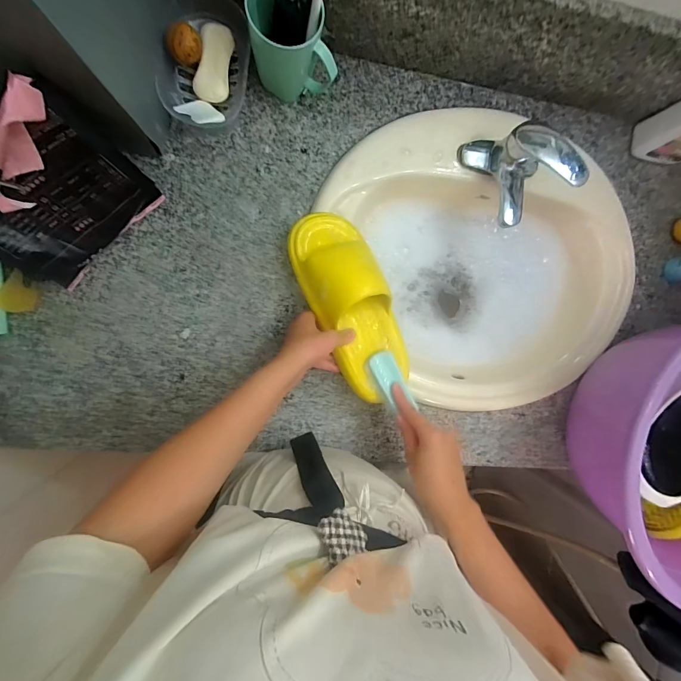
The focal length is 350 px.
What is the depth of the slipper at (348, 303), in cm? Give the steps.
Edges: (302, 217), (393, 405)
Actual size parallel to the image plane ≈ 27.9 cm
Size in pixels = √((393 - 302)² + (405 - 217)²) = 209 px
Distance from the camera = focal length · actual size / size in pixels = 350 · 27.9 / 209 = 46.7 cm
